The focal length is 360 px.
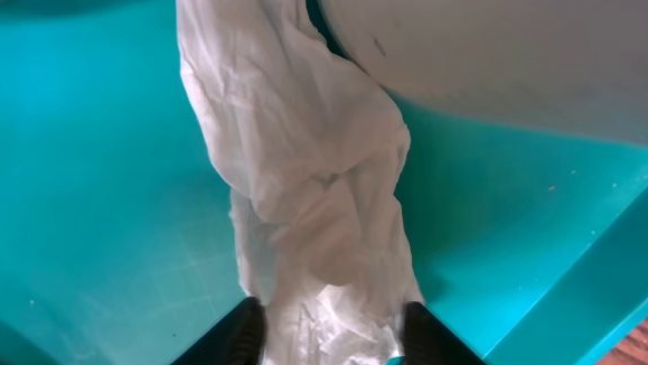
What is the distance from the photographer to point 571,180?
0.10 meters

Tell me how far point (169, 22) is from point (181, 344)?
98 mm

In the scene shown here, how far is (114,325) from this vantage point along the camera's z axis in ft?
0.39

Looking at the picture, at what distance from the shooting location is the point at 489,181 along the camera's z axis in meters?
0.10

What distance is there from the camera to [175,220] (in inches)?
4.09

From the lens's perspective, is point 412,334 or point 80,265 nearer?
point 412,334

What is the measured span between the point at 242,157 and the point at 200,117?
14 mm

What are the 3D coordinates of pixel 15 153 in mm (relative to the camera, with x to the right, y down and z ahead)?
(-82, -8, 98)

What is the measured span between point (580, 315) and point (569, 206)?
3.3 cm

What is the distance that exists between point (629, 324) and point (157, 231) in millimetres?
134

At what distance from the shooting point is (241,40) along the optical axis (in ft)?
0.27

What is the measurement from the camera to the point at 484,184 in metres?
0.10

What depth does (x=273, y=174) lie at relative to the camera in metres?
0.09

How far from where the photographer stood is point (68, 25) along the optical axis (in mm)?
86

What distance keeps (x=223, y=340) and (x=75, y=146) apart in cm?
6.7

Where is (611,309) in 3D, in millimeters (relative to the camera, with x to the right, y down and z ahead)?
(81, 36, 98)

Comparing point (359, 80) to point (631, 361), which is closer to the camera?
point (359, 80)

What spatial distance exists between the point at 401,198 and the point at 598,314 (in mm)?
66

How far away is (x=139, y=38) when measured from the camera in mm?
87

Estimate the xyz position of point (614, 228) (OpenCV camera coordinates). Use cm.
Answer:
(8.4, 1.3, 10.1)

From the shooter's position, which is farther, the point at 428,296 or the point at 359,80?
the point at 428,296
